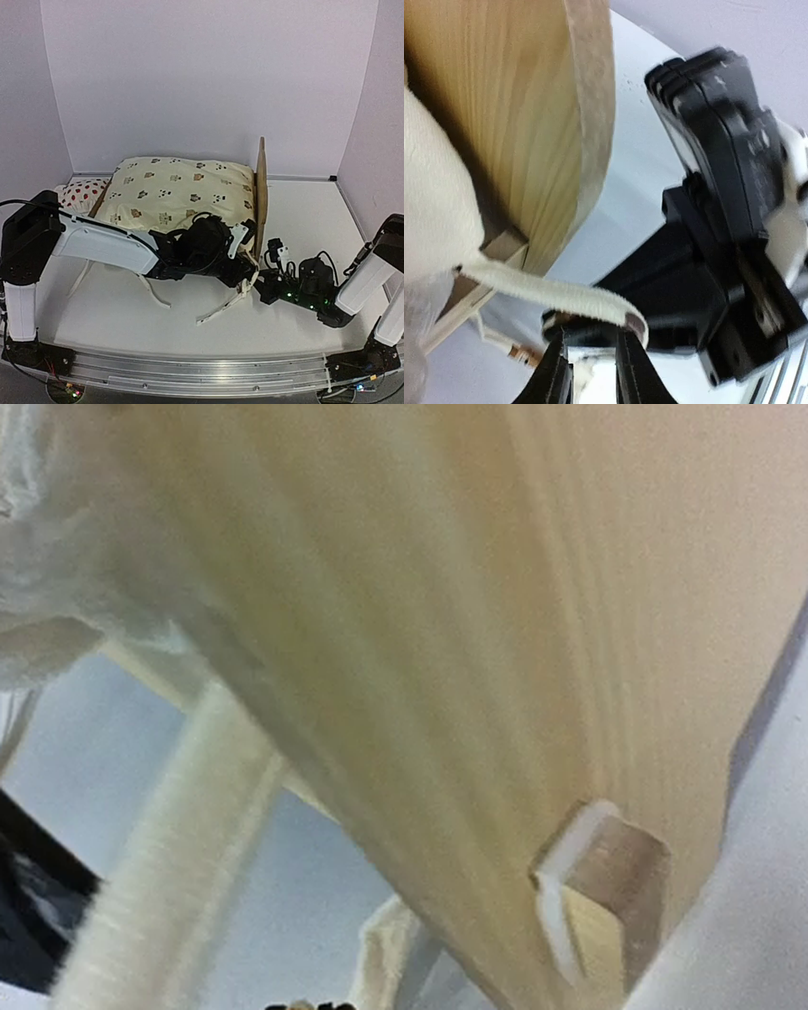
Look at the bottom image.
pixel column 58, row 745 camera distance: 26.7 cm
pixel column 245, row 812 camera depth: 6.1 cm
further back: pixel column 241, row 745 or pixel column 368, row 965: pixel column 368, row 965
